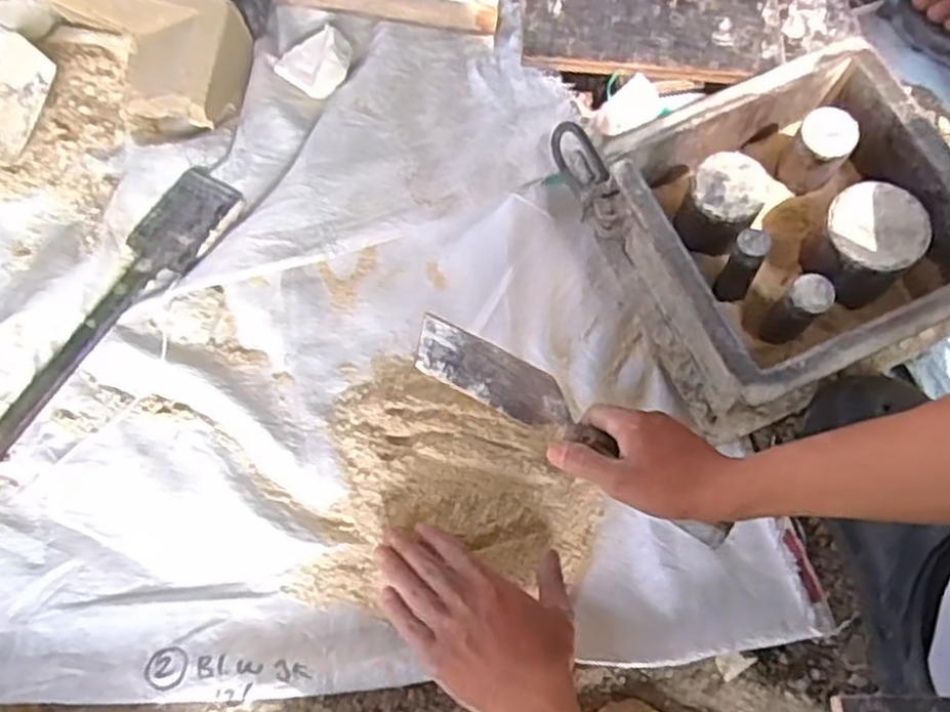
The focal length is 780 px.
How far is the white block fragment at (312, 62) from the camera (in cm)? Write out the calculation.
Endpoints: (293, 86), (346, 38)
Real size ≈ 6.9 cm
Size in pixels = sqrt((346 - 293)^2 + (86 - 38)^2) = 72 px
Depth = focal length * real size / size in pixels = 780 * 6.9 / 72 = 74.8 cm
